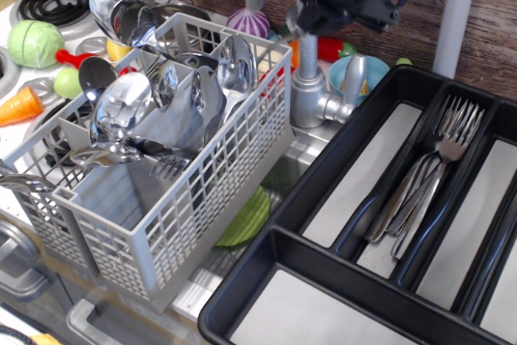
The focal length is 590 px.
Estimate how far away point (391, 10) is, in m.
0.46
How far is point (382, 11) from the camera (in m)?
0.46
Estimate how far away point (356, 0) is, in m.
0.43
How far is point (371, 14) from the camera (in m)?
0.45
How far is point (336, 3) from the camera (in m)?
0.44
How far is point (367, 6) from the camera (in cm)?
45.2
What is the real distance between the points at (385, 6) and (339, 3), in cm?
4.0
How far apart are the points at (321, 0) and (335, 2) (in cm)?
2.1
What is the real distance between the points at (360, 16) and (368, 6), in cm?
1.8
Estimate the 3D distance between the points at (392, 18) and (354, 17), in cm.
3.1
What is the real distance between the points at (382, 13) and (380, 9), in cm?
0.3
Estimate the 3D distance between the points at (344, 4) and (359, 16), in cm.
3.2
